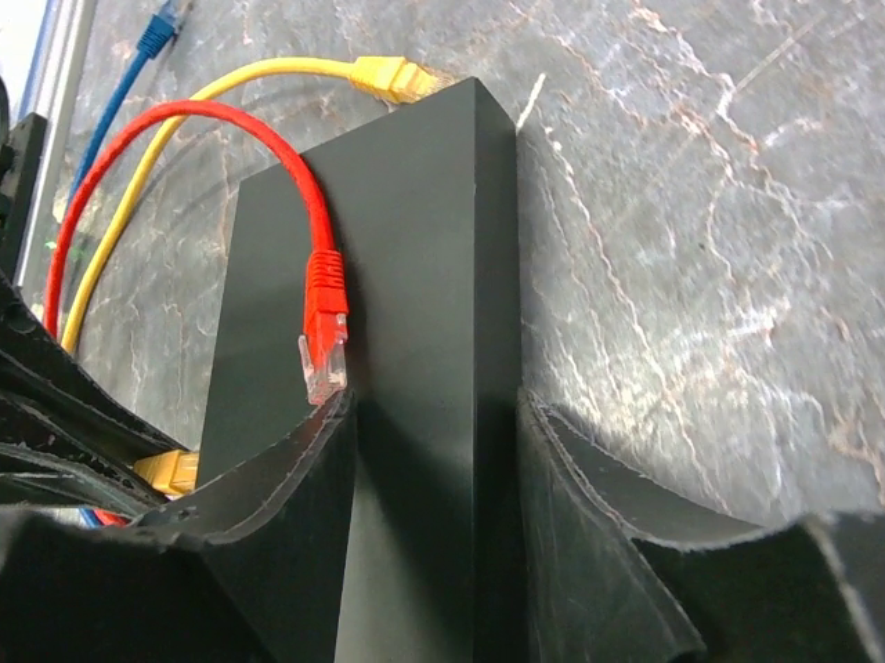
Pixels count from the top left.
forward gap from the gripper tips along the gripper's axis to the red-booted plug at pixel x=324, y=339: 1.4 centimetres
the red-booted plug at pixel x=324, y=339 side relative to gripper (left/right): Left
